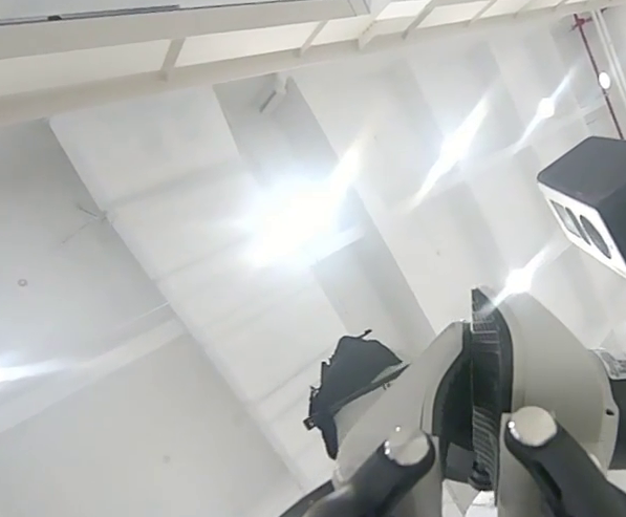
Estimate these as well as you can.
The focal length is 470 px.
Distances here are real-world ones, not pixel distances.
point-to-point distance point (177, 162)–point (228, 25): 0.88m
point (177, 162) distance from viewpoint: 3.41m
point (91, 428) distance from lens: 3.08m
depth to point (472, 121): 4.97m
est. distance point (91, 428) to point (569, 25): 6.79m
distance from point (163, 81) to point (472, 121): 3.05m
